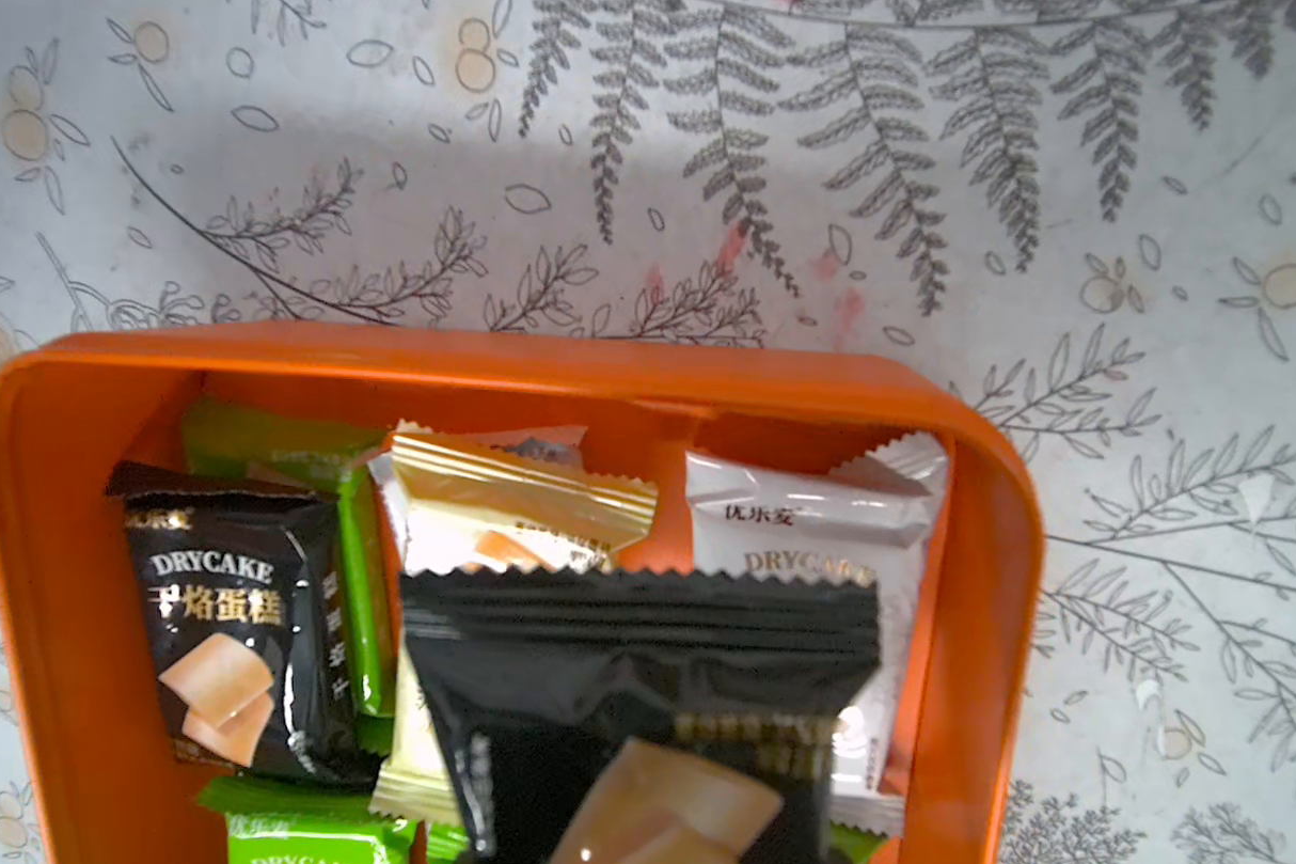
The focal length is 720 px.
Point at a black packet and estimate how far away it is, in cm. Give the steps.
Position in the image: (236, 546)
Edge pixels: (217, 480), (265, 775)
Apparent span = sqrt((265 - 217)^2 + (775 - 480)^2) = 299 px
True span: about 6.6 cm
Distance = focal length * true span / apparent span = 720 * 6.6 / 299 = 15.9 cm
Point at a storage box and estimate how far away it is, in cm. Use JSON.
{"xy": [87, 404], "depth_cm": 14.5}
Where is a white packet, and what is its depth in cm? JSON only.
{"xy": [848, 523], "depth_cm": 14.6}
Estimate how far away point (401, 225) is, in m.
0.165
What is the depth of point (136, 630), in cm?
16.2
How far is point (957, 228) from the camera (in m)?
0.148
